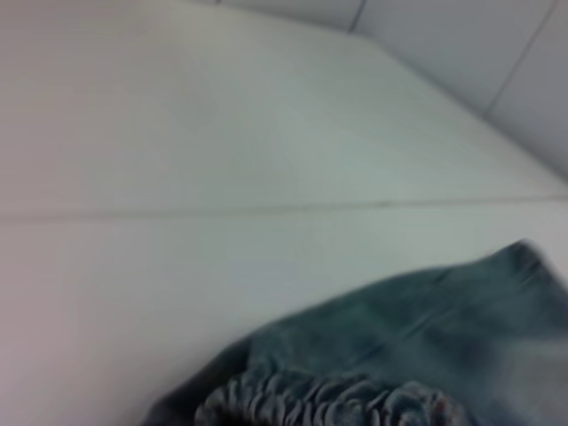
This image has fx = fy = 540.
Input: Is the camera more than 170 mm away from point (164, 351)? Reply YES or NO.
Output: YES
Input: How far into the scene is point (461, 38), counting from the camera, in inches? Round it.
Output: Roughly 42 in.
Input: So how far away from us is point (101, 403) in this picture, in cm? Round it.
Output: I'd estimate 27 cm.
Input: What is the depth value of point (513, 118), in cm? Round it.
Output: Approximately 100 cm.
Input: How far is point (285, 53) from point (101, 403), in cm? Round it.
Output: It's about 72 cm.
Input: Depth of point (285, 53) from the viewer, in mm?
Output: The depth is 889 mm.
